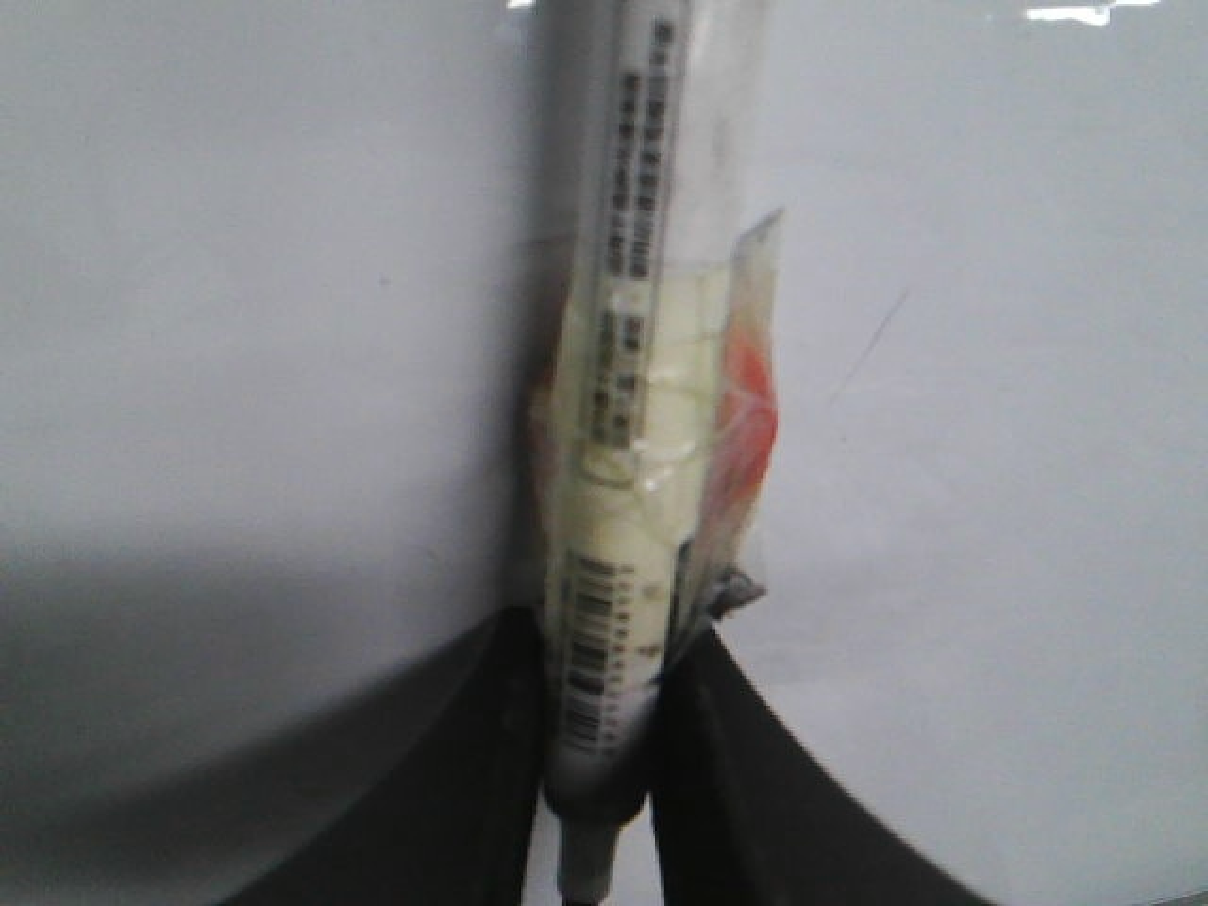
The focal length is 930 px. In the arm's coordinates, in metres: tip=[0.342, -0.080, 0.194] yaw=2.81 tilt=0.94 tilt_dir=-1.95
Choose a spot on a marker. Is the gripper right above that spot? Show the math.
Marker: at (635, 397)
Spot straight below the gripper: (601, 679)
Offset right in the picture ≈ -0.001 m
Offset up in the picture ≈ 0.013 m
Picture right, in the arm's axes = (cos(yaw), sin(yaw)) = (cos(2.81), sin(2.81)) = (-0.946, 0.326)
Picture up, in the arm's axes = (-sin(yaw), cos(yaw)) = (-0.326, -0.946)
Move = offset right × picture right + offset up × picture up = -0.001 × (-0.946, 0.326) + 0.013 × (-0.326, -0.946) = (-0.003, -0.013) m
Target = tip + move = (0.342, -0.080) + (-0.003, -0.013) = (0.339, -0.093) m
Length of the move = √((-0.003)² + (-0.013)²) = 0.013 m
Lined up (within 0.02 m)? 0.013 < 0.02, so yes
